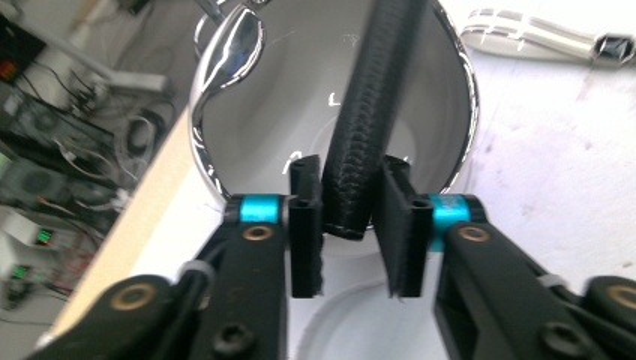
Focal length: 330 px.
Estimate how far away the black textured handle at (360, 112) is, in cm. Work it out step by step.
Actual span: about 1.8 cm
Edges: (341, 108), (393, 121)
Span in the image = sqrt((393 - 341)^2 + (121 - 108)^2) = 54 px
Distance = focal length * actual span / span in the image = 330 * 1.8 / 54 = 11.0 cm
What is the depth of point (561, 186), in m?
0.18
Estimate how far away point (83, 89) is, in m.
1.59
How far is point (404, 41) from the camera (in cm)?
10.7
